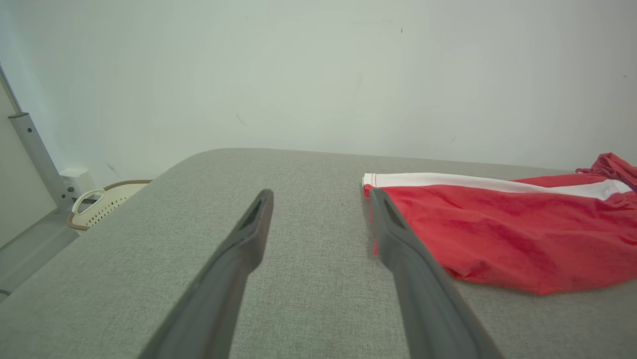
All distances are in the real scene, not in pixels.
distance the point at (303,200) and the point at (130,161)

approximately 25.7 in

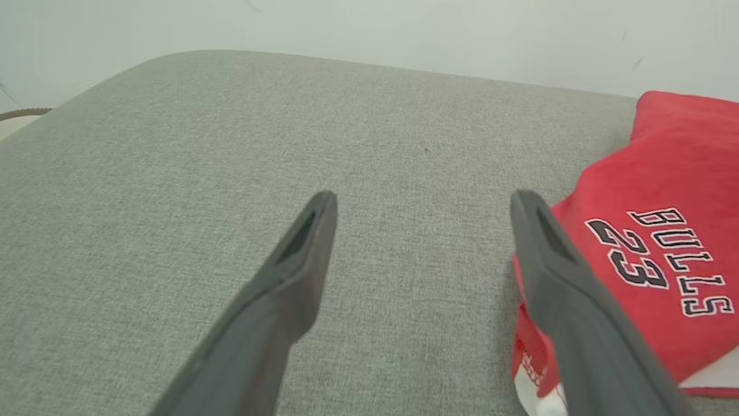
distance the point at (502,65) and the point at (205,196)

approximately 18.1 in

